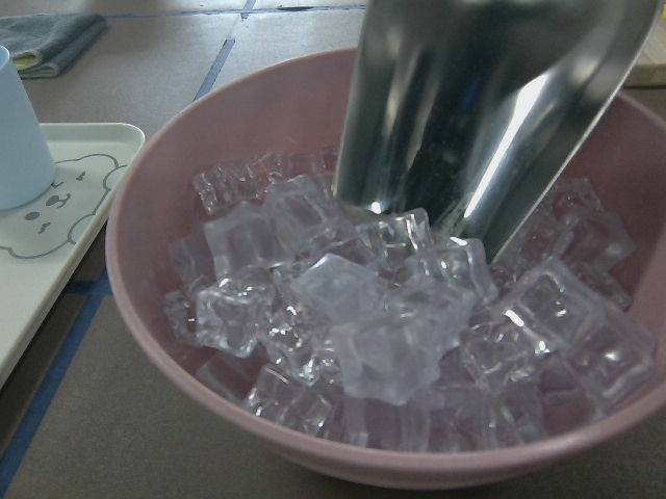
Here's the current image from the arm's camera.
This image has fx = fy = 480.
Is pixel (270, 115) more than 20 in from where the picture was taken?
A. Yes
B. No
B
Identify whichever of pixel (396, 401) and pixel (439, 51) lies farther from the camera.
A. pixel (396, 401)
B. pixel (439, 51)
B
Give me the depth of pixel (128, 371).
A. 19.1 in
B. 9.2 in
B
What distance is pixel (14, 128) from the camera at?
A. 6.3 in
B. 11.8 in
B
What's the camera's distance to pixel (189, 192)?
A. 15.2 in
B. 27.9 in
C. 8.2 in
C
